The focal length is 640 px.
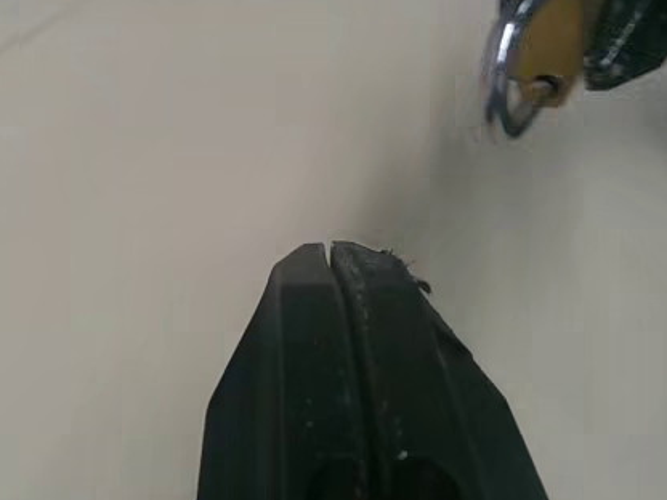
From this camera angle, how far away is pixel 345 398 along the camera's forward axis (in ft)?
0.211

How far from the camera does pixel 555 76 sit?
10.1 cm

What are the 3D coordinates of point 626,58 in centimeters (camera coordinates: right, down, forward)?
(4.5, -3.0, 10.0)

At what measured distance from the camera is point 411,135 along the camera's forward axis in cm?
28.7

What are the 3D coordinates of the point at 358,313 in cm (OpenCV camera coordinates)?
(0.3, 0.7, 7.4)

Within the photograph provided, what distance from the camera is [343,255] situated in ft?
0.276

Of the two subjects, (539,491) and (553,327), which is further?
(553,327)

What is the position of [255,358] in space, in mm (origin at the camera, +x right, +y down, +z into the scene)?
(-9, 12, 70)

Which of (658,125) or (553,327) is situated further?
(658,125)

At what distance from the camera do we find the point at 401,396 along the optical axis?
0.065 m

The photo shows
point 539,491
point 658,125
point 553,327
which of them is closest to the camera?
point 539,491

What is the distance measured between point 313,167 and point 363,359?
201mm

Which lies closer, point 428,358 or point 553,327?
point 428,358

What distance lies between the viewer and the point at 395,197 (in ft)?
0.827

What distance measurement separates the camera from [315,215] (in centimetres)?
24.1

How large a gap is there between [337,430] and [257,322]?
1.8cm

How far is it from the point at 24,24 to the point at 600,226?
332 mm

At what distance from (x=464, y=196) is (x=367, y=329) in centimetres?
19.3

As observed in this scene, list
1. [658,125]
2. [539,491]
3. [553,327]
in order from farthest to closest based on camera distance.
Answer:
[658,125], [553,327], [539,491]

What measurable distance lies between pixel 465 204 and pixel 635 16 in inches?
6.13

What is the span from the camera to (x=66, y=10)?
0.382m

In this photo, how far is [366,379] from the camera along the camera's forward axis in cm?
6.6

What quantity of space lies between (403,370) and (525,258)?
0.573 ft
